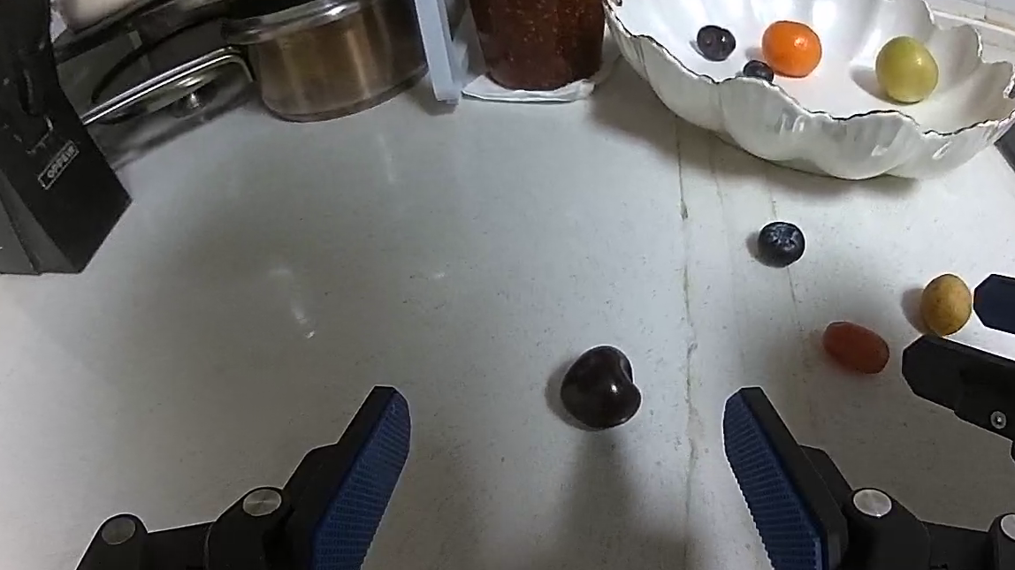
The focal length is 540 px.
The dark fruit seen at (599, 392) has a depth from the camera of eighteen centimetres.
The real-world distance between the dark fruit seen at (599, 392) and the yellow fruit seen at (948, 305) is approximately sixteen centimetres.
